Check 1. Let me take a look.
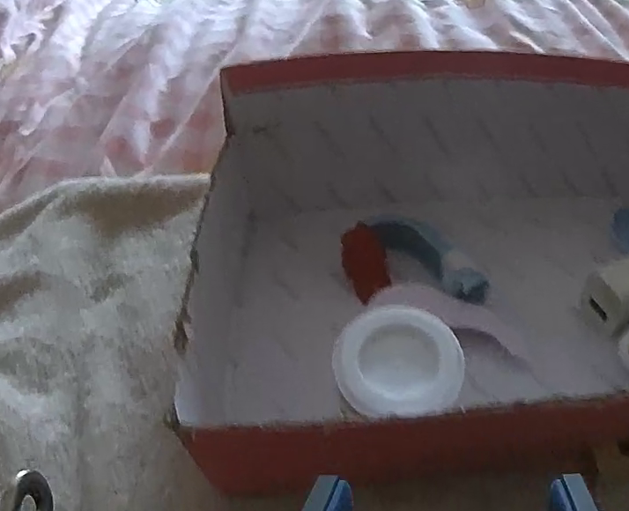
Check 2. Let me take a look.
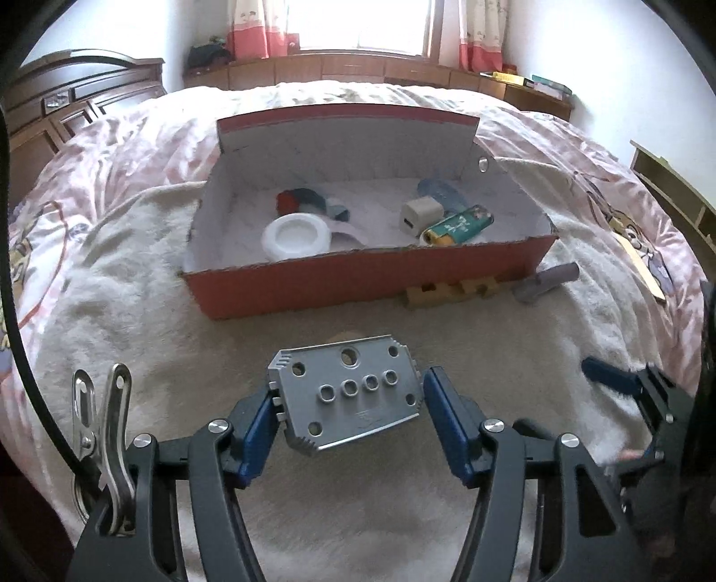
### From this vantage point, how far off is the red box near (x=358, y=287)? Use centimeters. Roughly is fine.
17 cm

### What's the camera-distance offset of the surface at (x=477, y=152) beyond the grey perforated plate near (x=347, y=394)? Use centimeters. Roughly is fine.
16 cm

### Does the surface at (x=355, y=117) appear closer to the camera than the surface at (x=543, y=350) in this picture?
no

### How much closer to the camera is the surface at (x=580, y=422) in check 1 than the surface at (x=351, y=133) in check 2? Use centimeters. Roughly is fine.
9 cm

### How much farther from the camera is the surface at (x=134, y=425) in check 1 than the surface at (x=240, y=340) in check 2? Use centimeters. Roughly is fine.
5 cm

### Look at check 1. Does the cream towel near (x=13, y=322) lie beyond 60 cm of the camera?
no

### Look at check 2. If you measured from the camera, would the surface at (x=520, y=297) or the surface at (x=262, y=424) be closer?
the surface at (x=262, y=424)

